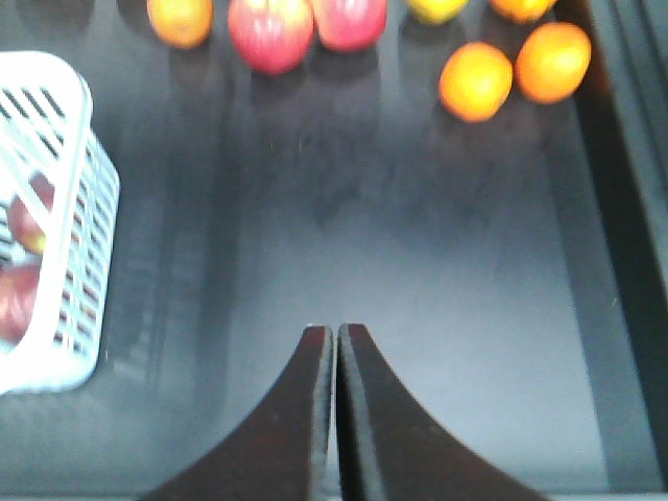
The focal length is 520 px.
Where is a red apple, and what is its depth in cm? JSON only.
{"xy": [269, 30], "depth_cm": 55.1}
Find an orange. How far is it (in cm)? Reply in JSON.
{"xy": [555, 54], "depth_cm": 53.7}
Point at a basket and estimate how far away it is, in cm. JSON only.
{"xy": [47, 138], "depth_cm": 50.8}
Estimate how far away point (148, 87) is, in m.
0.613
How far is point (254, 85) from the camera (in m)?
0.610
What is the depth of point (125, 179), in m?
0.563
